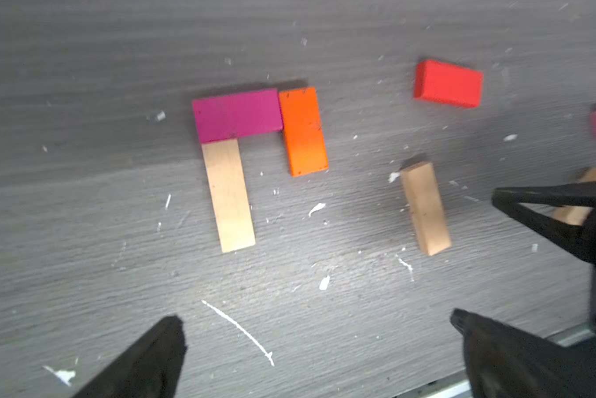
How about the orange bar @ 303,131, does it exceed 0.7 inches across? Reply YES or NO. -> YES.
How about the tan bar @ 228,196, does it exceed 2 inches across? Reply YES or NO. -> NO.
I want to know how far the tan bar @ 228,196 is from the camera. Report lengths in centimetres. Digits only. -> 20.7
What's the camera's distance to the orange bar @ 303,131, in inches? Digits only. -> 8.6
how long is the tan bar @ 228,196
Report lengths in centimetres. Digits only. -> 7.3
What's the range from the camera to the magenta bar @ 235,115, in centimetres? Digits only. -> 20.5
